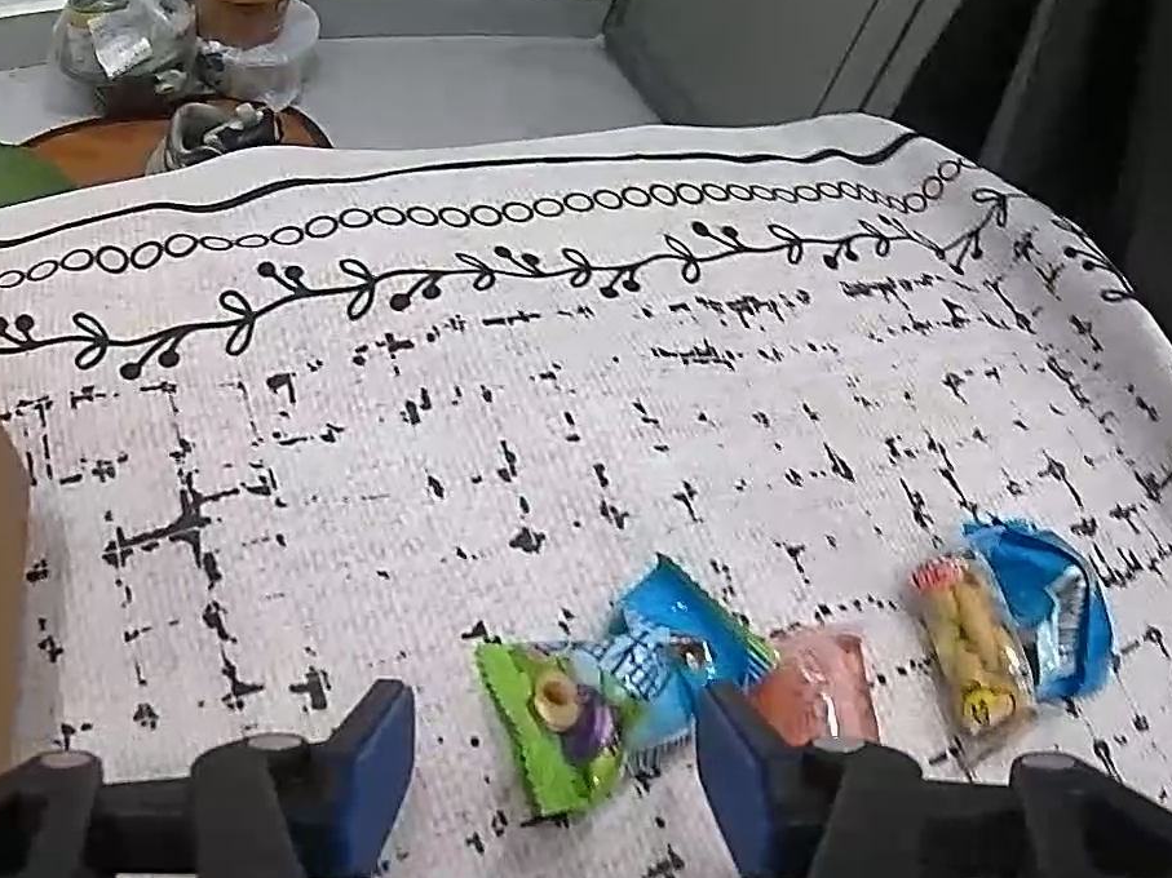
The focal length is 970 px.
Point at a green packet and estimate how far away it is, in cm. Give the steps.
Pixel: (564, 714)
Edges: (508, 737), (624, 690)
Size in pixels = √((624 − 508)² + (737 − 690)²) = 125 px
True size ≈ 2.6 cm
Depth = focal length × true size ÷ size in pixels = 970 × 2.6 ÷ 125 = 20.2 cm
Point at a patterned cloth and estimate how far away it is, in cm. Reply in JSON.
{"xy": [334, 417], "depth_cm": 24.3}
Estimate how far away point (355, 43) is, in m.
1.197
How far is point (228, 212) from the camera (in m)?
0.282
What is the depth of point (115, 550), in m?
0.208
